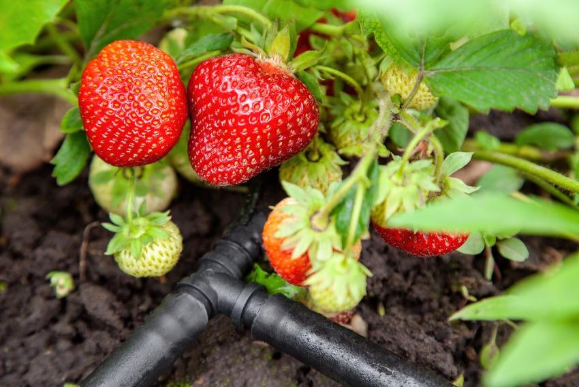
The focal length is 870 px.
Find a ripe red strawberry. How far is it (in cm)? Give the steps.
Position in the image: (246, 118)
Edge pixels: (189, 153), (303, 84)
Apparent size = √((303 − 189)² + (153 − 84)²) = 133 px
Actual size ≈ 4.4 cm
Depth = focal length × actual size / apparent size = 870 × 4.4 / 133 = 28.8 cm
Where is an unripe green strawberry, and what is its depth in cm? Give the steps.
Position in the image: (118, 183)
Edge pixels: (88, 184), (176, 188)
Apparent size = √((176 − 88)² + (188 − 184)²) = 88 px
Actual size ≈ 3.5 cm
Depth = focal length × actual size / apparent size = 870 × 3.5 / 88 = 34.6 cm
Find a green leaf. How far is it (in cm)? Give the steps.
Position in the image: (498, 73)
Edge pixels: (424, 74), (558, 70)
Apparent size = √((558 − 424)² + (74 − 70)²) = 134 px
Actual size ≈ 4.3 cm
Depth = focal length × actual size / apparent size = 870 × 4.3 / 134 = 27.9 cm
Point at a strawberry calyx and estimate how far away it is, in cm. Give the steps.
Position in the image: (306, 228)
Edge pixels: (294, 184), (316, 266)
Apparent size = √((316 − 294)² + (266 − 184)²) = 85 px
Actual size ≈ 2.4 cm
Depth = focal length × actual size / apparent size = 870 × 2.4 / 85 = 24.6 cm
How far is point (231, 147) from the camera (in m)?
0.284
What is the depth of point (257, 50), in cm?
29.0
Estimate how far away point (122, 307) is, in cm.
33.6
